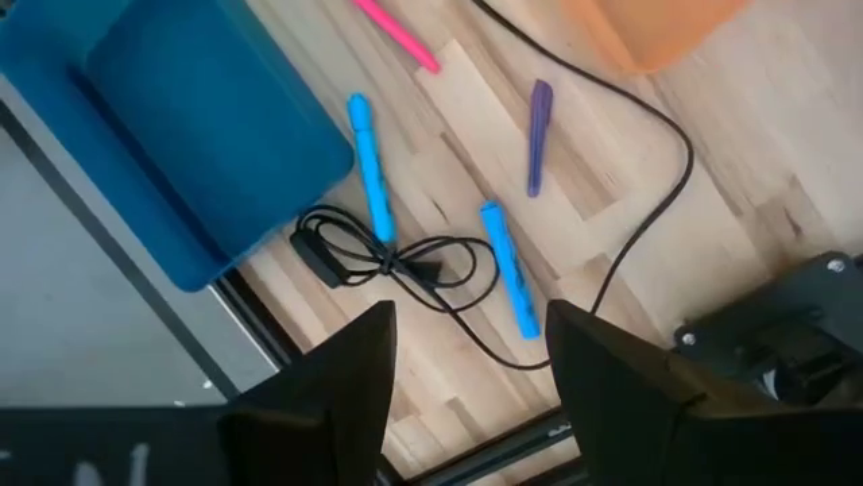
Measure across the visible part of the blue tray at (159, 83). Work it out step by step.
Physical size ≈ 19.0 cm
Edge pixels: (84, 167), (259, 24)
Apparent size = √((259 − 84)² + (167 − 24)²) = 226 px
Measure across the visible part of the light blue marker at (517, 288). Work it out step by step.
Physical size ≈ 12.3 cm
Edge pixels: (488, 201), (535, 338)
Apparent size = √((535 − 488)² + (338 − 201)²) = 145 px
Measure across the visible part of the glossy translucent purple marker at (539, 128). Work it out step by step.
Physical size ≈ 8.5 cm
Edge pixels: (537, 195), (542, 82)
Apparent size = √((542 − 537)² + (195 − 82)²) = 113 px
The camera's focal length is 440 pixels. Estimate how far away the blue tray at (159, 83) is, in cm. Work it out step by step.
Distance from the camera = focal length × physical size ÷ apparent size = 440 × 19.0 ÷ 226 = 37.0 cm
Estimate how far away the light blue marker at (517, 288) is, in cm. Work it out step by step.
Distance from the camera = focal length × physical size ÷ apparent size = 440 × 12.3 ÷ 145 = 37.3 cm
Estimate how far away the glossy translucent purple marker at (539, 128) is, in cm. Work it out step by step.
Distance from the camera = focal length × physical size ÷ apparent size = 440 × 8.5 ÷ 113 = 33.1 cm
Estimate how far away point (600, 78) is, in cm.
32.0
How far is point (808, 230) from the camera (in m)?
0.318
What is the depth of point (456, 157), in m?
0.359
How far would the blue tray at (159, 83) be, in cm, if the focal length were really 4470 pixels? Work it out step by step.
Distance from the camera = focal length × physical size ÷ apparent size = 4470 × 19.0 ÷ 226 = 375.8 cm
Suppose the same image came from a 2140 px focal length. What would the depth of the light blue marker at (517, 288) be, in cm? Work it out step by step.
Distance from the camera = focal length × physical size ÷ apparent size = 2140 × 12.3 ÷ 145 = 181.5 cm
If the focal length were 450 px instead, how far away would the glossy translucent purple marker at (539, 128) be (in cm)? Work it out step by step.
Distance from the camera = focal length × physical size ÷ apparent size = 450 × 8.5 ÷ 113 = 33.8 cm
